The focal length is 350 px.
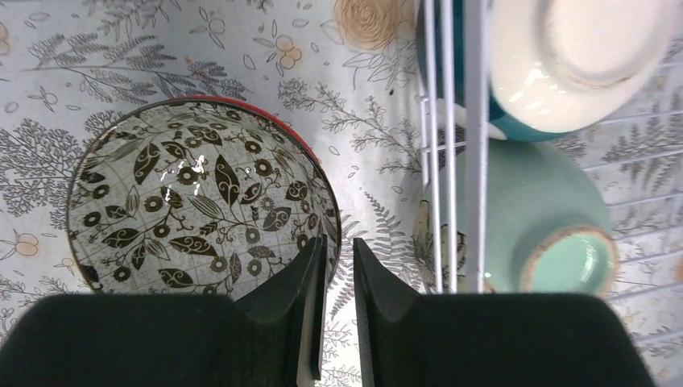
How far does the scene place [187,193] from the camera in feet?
0.621

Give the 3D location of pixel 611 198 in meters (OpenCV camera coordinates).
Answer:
(0.212, 0.001, 0.271)

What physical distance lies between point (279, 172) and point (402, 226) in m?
0.104

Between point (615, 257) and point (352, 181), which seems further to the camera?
point (352, 181)

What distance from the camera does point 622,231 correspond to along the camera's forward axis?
0.284 meters

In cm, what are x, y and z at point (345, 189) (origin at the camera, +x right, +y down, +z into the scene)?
(0.1, -0.5, 23.0)

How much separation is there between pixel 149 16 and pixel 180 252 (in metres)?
0.126

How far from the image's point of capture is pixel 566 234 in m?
0.162

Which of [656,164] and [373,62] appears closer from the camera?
[373,62]

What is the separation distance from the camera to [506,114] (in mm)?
153

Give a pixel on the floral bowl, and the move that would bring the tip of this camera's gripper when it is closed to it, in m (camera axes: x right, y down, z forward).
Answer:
(202, 201), offset (-0.077, -0.016, 0.044)

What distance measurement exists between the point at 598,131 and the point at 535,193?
125mm

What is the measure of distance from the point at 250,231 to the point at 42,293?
145 millimetres

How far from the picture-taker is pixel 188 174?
185 mm

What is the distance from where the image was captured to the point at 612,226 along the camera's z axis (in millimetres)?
280

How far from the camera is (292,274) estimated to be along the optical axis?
3.86 inches

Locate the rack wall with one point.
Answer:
(450, 121)

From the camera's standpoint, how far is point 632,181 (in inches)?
10.57
